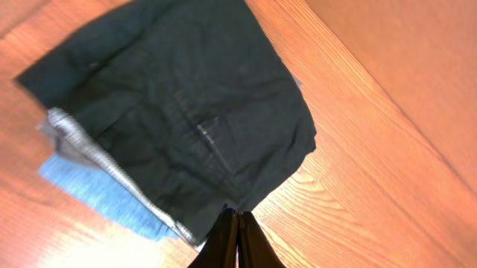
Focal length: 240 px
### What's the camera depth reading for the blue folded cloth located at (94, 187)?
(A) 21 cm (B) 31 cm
B

